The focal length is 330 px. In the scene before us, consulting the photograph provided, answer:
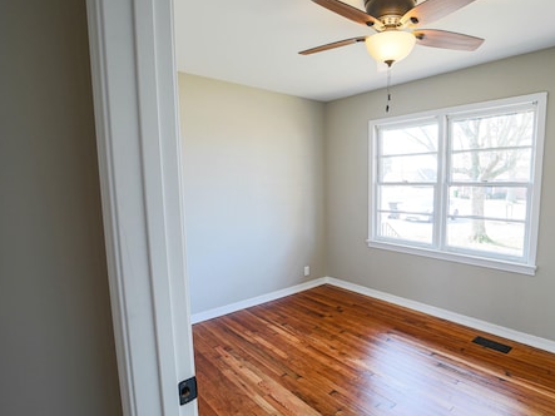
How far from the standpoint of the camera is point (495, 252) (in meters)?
2.88

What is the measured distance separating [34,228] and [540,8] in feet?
8.93

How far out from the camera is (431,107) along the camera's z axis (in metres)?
3.30

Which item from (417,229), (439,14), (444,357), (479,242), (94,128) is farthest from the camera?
(417,229)

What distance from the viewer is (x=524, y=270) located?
8.62 feet

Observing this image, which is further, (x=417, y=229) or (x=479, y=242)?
(x=417, y=229)

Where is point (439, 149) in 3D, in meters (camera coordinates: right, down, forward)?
(1.72, -0.62, 3.28)

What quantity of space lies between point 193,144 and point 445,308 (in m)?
3.16

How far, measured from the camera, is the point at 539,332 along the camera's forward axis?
254 centimetres

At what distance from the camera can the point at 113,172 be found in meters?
0.73

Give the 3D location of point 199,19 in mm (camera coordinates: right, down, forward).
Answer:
(-479, -1227, 2310)

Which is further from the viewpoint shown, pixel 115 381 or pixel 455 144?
pixel 455 144

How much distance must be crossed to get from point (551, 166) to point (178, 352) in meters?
3.08

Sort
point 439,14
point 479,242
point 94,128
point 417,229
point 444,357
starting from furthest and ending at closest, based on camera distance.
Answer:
point 417,229 → point 479,242 → point 444,357 → point 439,14 → point 94,128

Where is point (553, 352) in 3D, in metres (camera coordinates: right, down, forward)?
(2.37, 1.25, 2.44)

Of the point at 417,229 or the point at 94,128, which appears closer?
the point at 94,128

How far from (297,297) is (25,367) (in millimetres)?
3619

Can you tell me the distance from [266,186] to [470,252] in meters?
2.42

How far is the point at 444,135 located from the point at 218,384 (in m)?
3.07

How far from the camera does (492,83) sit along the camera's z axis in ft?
9.19

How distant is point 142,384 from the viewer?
78cm

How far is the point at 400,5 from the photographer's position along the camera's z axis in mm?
1813

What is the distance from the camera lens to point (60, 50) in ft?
2.63
